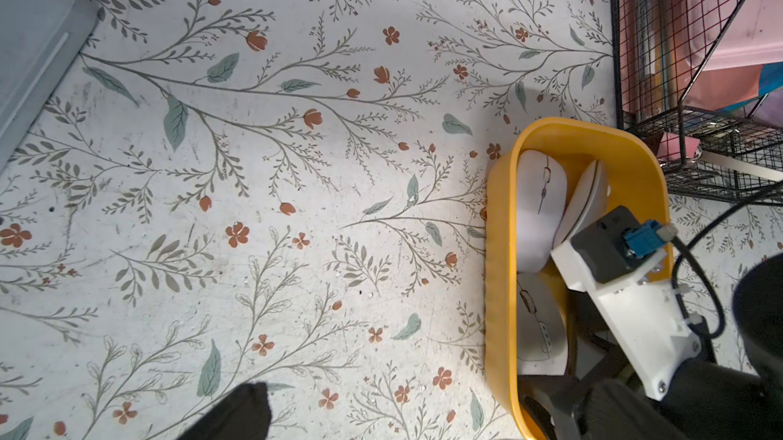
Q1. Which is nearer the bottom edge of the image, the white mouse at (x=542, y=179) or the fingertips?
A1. The fingertips are nearer the bottom of the image than the white mouse at (x=542, y=179).

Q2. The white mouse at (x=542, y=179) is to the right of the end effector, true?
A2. Yes

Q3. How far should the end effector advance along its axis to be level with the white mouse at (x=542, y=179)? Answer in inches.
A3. Still 8.5 in.

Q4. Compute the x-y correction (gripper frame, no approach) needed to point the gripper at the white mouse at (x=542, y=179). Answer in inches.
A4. Shift 4.1 in to the right and 1.1 in down.

